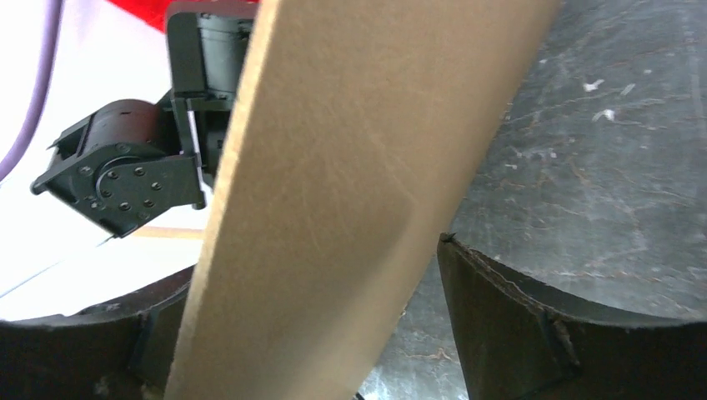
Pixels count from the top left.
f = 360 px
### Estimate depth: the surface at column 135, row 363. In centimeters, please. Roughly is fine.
Roughly 6 cm from the viewpoint.

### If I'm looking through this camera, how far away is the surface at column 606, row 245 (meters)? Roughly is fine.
0.23 m or so.

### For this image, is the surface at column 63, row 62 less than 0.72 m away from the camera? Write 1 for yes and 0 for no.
1

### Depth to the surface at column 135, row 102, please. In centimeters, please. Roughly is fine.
Roughly 24 cm from the viewpoint.

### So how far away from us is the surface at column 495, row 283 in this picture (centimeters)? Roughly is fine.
Close to 9 cm.

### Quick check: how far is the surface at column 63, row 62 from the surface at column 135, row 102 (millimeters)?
The distance is about 431 mm.

